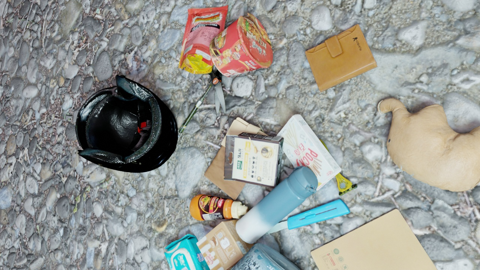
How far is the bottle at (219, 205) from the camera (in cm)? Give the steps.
Opposite edges: (189, 207), (248, 207)
Physical size ~ 14.5 cm
Size in pixels = 248 - 189 = 59 px
Focal length ~ 340 px
Distance from the camera = focal length * physical size / size in pixels = 340 * 14.5 / 59 = 83.6 cm
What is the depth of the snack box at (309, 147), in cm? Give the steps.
Opposite edges: (285, 124), (328, 181)
Physical size ~ 15.9 cm
Size in pixels = sqrt((328 - 285)**2 + (181 - 124)**2) = 71 px
Distance from the camera = focal length * physical size / size in pixels = 340 * 15.9 / 71 = 76.1 cm
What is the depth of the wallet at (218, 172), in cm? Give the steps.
Opposite edges: (212, 160), (244, 186)
Physical size ~ 10.5 cm
Size in pixels = sqrt((244 - 212)**2 + (186 - 160)**2) = 41 px
Distance from the camera = focal length * physical size / size in pixels = 340 * 10.5 / 41 = 87.1 cm
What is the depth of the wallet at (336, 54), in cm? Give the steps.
Opposite edges: (311, 70), (368, 45)
Physical size ~ 13.8 cm
Size in pixels = sqrt((368 - 311)**2 + (70 - 45)**2) = 62 px
Distance from the camera = focal length * physical size / size in pixels = 340 * 13.8 / 62 = 75.7 cm
